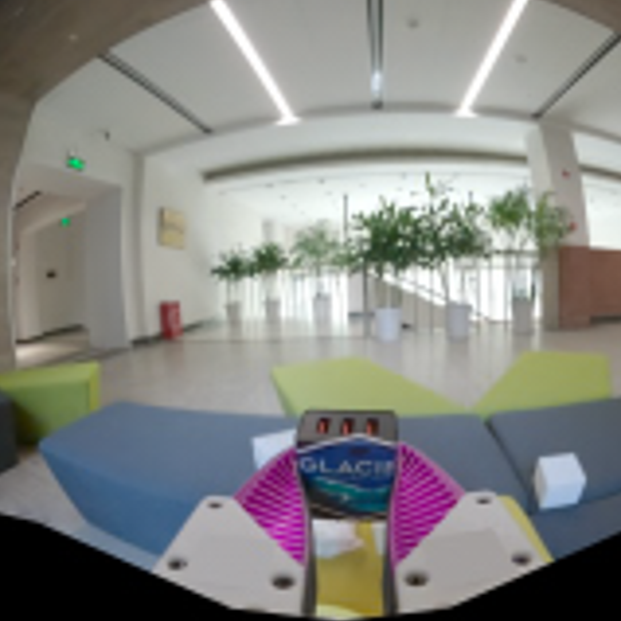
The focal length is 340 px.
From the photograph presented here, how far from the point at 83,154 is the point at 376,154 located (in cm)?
476.8

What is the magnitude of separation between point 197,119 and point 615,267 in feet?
21.009

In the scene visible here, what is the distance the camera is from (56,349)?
14.770ft

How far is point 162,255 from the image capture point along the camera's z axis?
17.151ft

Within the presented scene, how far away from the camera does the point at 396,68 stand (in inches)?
122.33

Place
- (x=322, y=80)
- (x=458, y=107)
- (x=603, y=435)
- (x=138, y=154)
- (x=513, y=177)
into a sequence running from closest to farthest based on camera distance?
1. (x=603, y=435)
2. (x=322, y=80)
3. (x=458, y=107)
4. (x=138, y=154)
5. (x=513, y=177)

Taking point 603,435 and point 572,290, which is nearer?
point 603,435

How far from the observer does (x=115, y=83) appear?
9.019ft

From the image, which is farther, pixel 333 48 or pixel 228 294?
pixel 228 294

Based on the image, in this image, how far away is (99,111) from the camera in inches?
125.54

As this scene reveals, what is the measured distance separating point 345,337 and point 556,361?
3239mm

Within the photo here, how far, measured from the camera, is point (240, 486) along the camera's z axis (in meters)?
0.627

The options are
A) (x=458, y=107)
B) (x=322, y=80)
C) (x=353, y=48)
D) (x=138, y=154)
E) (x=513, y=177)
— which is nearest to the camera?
(x=353, y=48)

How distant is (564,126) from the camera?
3.414 metres

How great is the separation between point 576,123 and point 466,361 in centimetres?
426.7

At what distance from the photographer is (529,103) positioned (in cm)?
330.5

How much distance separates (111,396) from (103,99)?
3467 millimetres

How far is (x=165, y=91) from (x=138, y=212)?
2028mm

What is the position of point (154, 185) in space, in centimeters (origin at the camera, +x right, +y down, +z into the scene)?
(-262.9, -205.2, 497.5)

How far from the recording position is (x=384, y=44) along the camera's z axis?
2.677 m

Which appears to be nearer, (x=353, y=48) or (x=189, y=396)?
(x=189, y=396)

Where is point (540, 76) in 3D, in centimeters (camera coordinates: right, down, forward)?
(267.6, -285.9, 259.6)

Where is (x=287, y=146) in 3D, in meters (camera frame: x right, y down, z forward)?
(-0.443, -2.783, 5.342)
